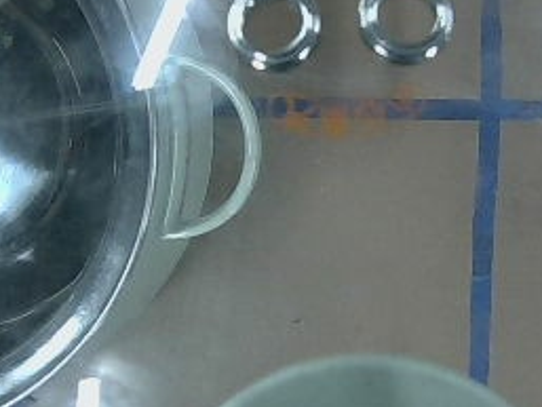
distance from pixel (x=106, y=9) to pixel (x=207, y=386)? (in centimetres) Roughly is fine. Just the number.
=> 22
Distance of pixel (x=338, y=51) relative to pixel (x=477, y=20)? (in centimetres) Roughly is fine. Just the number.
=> 7
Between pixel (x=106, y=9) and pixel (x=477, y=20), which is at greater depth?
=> pixel (x=477, y=20)
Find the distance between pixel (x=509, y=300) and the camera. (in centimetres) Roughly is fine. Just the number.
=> 48
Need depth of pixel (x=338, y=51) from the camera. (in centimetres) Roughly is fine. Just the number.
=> 47
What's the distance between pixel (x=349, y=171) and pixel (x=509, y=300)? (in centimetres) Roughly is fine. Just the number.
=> 10
